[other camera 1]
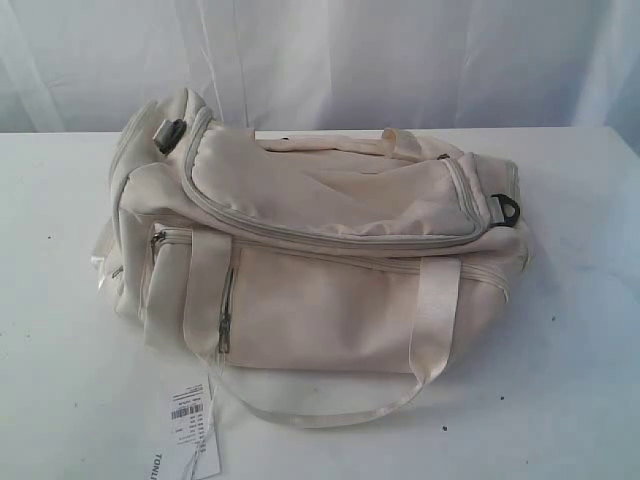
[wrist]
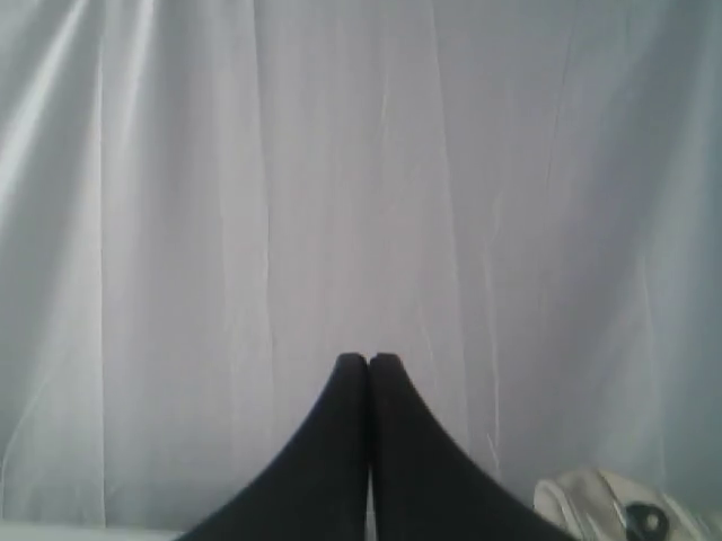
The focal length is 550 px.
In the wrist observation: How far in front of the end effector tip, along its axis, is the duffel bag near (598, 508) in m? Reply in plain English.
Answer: Approx. 0.219 m.
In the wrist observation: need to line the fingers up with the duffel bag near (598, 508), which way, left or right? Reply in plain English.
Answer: I'm going with right.
